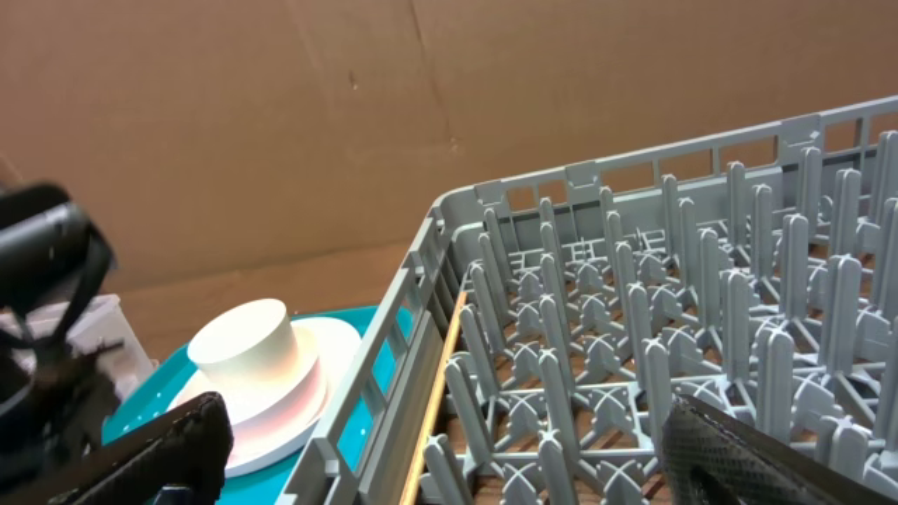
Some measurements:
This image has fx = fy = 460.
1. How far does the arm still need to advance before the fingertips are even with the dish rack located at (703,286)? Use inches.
8.3 inches
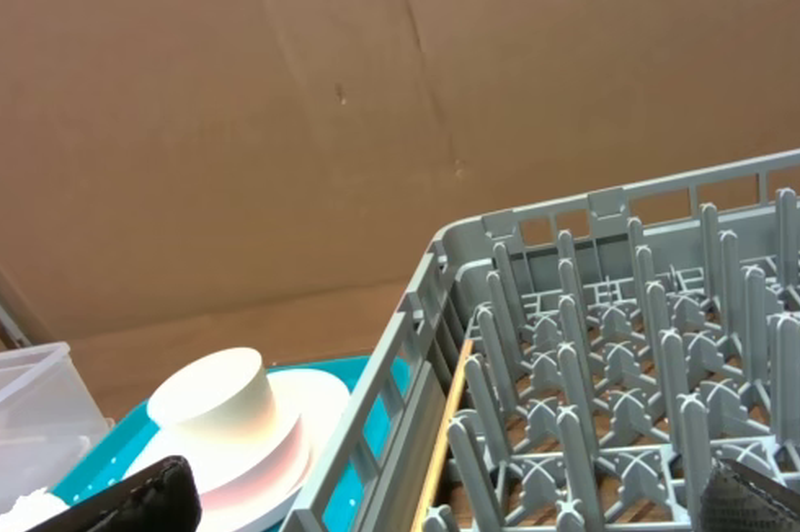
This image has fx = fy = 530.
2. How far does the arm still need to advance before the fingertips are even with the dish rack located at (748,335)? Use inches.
8.3 inches
